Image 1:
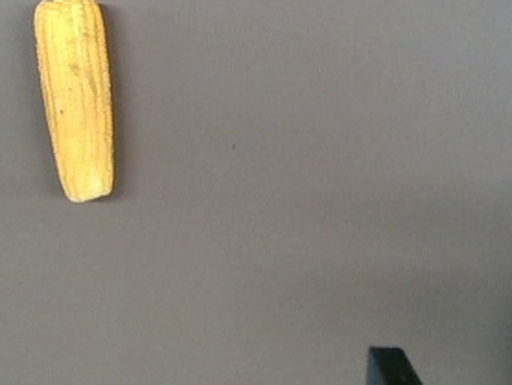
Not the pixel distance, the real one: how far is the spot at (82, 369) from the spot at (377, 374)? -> The direct distance between the spot at (82, 369) and the spot at (377, 374) works out to 510 millimetres.
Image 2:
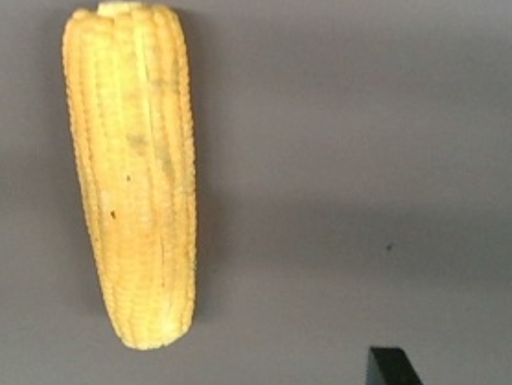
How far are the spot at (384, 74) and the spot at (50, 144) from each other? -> distance from the spot at (384, 74) to the spot at (50, 144) is roughly 159 millimetres
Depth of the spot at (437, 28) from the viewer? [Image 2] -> The z-distance from the camera to the spot at (437, 28) is 321 millimetres.
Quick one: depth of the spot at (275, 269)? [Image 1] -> The spot at (275, 269) is at a depth of 604 millimetres.
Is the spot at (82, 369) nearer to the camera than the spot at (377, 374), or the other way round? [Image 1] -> Of the spot at (377, 374) and the spot at (82, 369), the camera is closer to the spot at (377, 374).
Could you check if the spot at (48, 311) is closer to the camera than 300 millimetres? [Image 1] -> no
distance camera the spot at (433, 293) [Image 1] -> The spot at (433, 293) appears at a camera distance of 617 millimetres.
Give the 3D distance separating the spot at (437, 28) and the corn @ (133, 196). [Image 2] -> A string stretched from the spot at (437, 28) to the corn @ (133, 196) would measure 155 millimetres.
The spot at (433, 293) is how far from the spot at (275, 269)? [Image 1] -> The straight-line distance between the spot at (275, 269) and the spot at (433, 293) is 134 millimetres.
